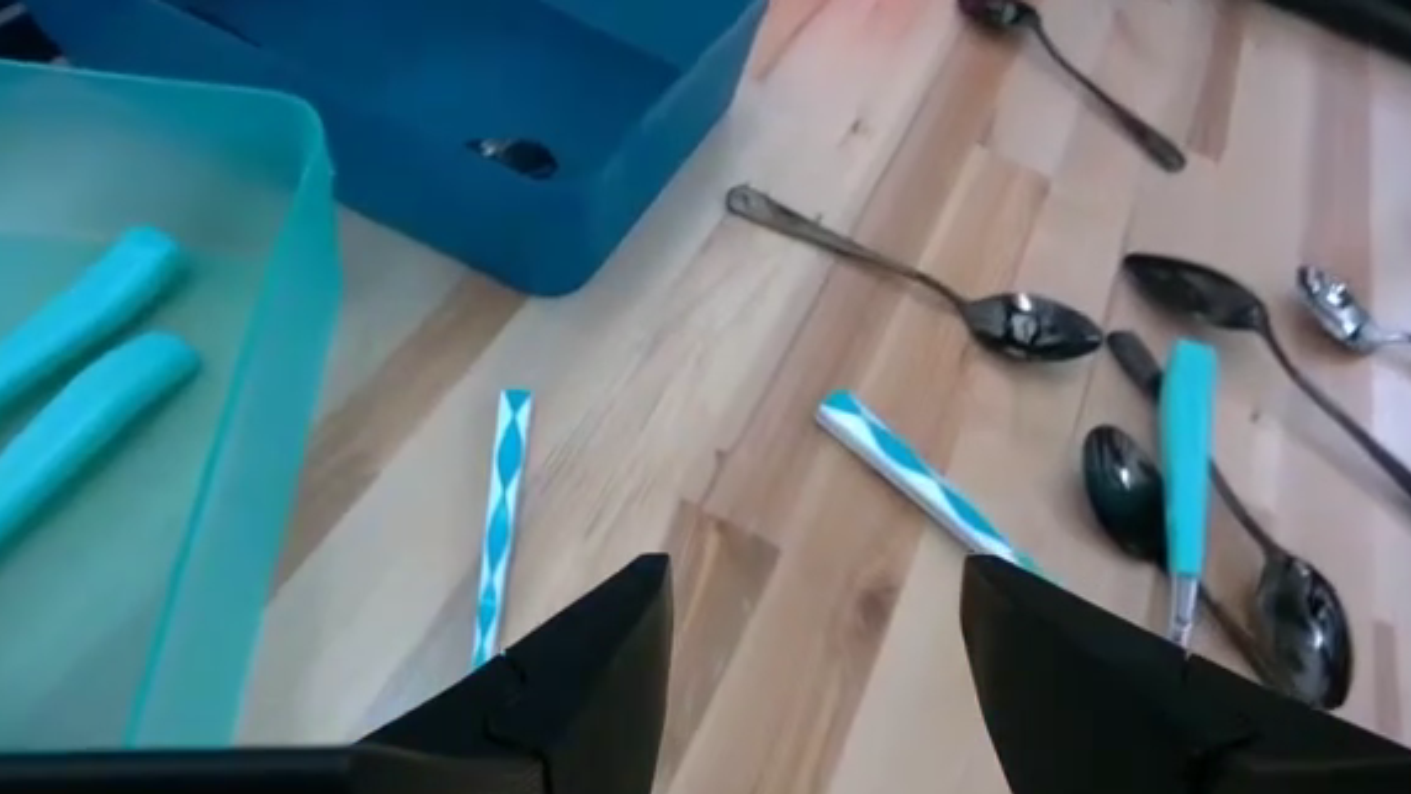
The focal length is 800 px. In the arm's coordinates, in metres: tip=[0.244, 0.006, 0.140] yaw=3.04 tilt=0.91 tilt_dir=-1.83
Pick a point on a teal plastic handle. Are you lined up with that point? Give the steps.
Teal plastic handle: at (136, 373)
Where the gripper would land if lowered straight down: (680, 775)
Offset right in the picture ≈ -0.180 m
Offset up in the picture ≈ 0.110 m
Picture right, in the arm's axes = (cos(yaw), sin(yaw)) = (cos(3.04), sin(3.04)) = (-0.995, 0.101)
Picture up, in the arm's axes = (-sin(yaw), cos(yaw)) = (-0.101, -0.995)
Move = offset right × picture right + offset up × picture up = -0.180 × (-0.995, 0.101) + 0.110 × (-0.101, -0.995) = (0.168, -0.128) m
Target = tip + move = (0.244, 0.006) + (0.168, -0.128) = (0.412, -0.122) m
Length of the move = √(0.168² + (-0.128)²) = 0.211 m
Lined up (within 0.02 m)? 0.211 ≥ 0.02, so no
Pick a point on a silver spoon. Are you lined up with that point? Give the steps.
Silver spoon: at (1343, 316)
Where the gripper would land if lowered straight down: (680, 775)
Offset right in the picture ≈ 0.312 m
Offset up in the picture ≈ 0.215 m
Picture right, in the arm's axes = (cos(yaw), sin(yaw)) = (cos(3.04), sin(3.04)) = (-0.995, 0.101)
Picture up, in the arm's axes = (-sin(yaw), cos(yaw)) = (-0.101, -0.995)
Move = offset right × picture right + offset up × picture up = 0.312 × (-0.995, 0.101) + 0.215 × (-0.101, -0.995) = (-0.332, -0.182) m
Target = tip + move = (0.244, 0.006) + (-0.332, -0.182) = (-0.088, -0.176) m
Length of the move = √((-0.332)² + (-0.182)²) = 0.379 m
Lined up (within 0.02 m)? 0.379 ≥ 0.02, so no
